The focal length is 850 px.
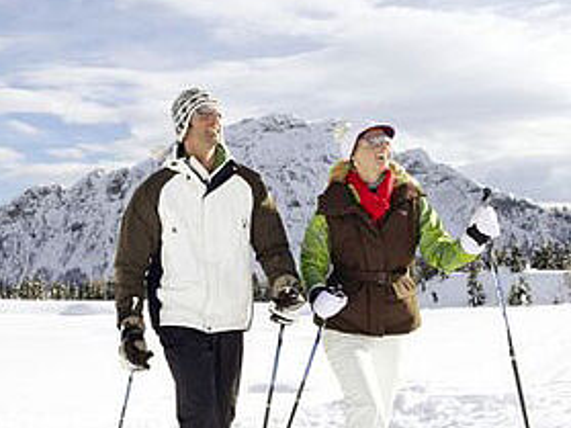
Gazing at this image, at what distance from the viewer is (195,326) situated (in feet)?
18.7

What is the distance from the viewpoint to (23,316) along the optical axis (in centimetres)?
4534

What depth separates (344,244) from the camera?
5922mm

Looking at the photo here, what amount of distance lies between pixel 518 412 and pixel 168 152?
6.02 m

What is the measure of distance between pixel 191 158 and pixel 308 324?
40.4 m

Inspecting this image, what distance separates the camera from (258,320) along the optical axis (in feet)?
154

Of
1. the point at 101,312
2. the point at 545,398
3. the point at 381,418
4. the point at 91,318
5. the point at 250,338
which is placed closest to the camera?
the point at 381,418

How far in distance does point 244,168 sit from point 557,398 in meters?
6.35

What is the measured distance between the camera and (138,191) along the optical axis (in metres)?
5.93

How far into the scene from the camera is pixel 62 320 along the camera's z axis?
42.6 metres

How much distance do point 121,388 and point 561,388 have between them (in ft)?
40.7

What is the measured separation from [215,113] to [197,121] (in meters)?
0.17

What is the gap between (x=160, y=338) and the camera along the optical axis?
5.66m

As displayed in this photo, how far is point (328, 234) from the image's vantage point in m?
6.00

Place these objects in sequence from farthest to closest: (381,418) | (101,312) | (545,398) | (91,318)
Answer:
(101,312) → (91,318) → (545,398) → (381,418)

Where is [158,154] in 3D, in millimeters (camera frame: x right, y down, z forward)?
(-954, -443, 6278)

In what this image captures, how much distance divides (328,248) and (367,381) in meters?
0.96

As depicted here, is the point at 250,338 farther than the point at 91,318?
No

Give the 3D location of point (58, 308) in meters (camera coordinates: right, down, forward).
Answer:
(-16.72, 6.96, 61.12)

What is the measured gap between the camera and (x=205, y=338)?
575cm

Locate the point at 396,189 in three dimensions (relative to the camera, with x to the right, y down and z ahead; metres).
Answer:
(0.76, -0.17, 6.03)

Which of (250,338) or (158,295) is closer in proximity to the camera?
(158,295)

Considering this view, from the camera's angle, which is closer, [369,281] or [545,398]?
[369,281]
